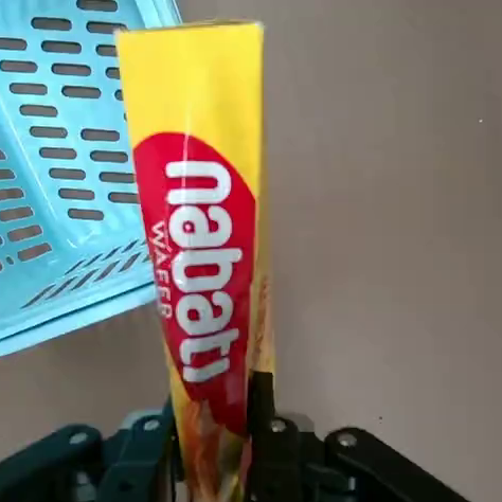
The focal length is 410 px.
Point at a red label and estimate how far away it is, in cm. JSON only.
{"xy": [198, 207], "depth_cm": 8.4}
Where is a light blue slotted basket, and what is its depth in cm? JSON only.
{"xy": [27, 243], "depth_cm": 37.6}
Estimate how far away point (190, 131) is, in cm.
7.9
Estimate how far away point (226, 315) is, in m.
0.094
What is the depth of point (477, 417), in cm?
47.1
